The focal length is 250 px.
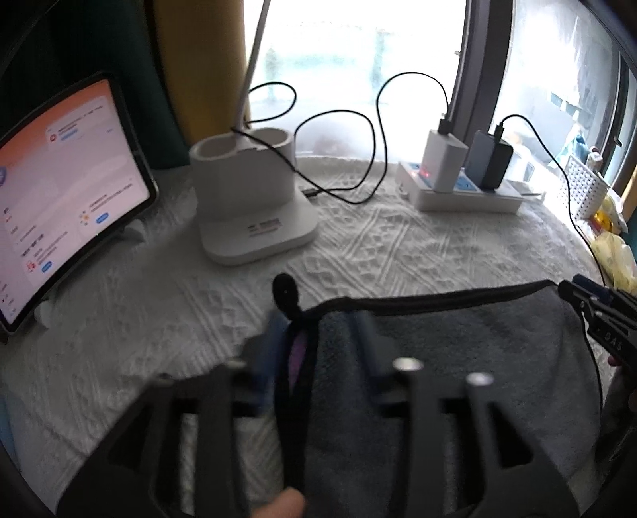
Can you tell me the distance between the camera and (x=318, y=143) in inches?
13.47

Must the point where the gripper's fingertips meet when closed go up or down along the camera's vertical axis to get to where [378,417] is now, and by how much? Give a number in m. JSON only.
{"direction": "down", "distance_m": 0.049}

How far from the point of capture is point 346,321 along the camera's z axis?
133 mm

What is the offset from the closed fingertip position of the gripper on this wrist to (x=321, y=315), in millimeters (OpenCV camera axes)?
(4, -2, 6)

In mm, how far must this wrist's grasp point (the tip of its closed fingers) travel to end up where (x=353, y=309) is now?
26

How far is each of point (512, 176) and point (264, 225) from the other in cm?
53.0

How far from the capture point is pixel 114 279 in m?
0.160

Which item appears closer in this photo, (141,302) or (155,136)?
(141,302)

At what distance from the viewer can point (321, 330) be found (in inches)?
5.09

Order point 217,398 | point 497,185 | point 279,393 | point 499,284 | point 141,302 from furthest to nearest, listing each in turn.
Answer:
point 497,185 → point 499,284 → point 141,302 → point 279,393 → point 217,398

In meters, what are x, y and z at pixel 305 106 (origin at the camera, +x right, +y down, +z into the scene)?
(-0.017, -0.241, 0.335)

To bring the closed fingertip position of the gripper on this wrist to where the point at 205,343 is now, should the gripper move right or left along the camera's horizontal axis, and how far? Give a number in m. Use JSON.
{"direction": "left", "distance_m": 0.070}

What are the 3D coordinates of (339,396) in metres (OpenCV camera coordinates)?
(0.012, 0.070, 0.109)

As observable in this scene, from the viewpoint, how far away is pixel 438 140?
204 mm

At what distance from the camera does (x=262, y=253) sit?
0.184 metres

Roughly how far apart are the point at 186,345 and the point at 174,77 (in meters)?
0.257

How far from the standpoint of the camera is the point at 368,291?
173 millimetres

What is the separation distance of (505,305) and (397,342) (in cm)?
11.2

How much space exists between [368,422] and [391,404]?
0.174 feet

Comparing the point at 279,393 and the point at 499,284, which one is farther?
the point at 499,284

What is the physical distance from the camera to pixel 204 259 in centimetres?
18.2

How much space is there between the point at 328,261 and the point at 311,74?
30.5cm

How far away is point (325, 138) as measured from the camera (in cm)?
34.6

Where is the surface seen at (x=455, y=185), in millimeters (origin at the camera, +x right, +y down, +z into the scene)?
(162, -84, 241)

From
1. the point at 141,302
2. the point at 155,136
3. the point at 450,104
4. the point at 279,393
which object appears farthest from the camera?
the point at 450,104

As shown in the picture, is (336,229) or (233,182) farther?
(336,229)

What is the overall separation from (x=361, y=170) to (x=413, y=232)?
0.113 metres
